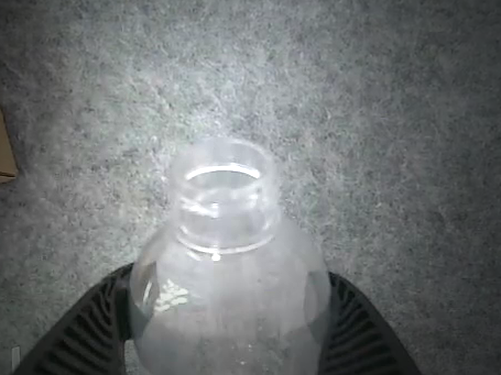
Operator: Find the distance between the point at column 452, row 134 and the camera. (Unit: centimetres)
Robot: 22.0 centimetres.
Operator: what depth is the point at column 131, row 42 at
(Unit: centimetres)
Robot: 22.0 centimetres.
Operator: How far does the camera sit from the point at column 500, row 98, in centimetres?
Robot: 22.1 centimetres.
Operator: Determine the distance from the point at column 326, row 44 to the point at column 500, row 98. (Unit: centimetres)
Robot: 8.0 centimetres.
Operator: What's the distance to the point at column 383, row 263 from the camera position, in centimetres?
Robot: 21.6 centimetres.
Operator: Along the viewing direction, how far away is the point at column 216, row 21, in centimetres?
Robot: 22.1 centimetres.
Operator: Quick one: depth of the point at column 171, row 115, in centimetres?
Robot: 21.8 centimetres.
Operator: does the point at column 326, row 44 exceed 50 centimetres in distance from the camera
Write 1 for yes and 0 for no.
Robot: 0
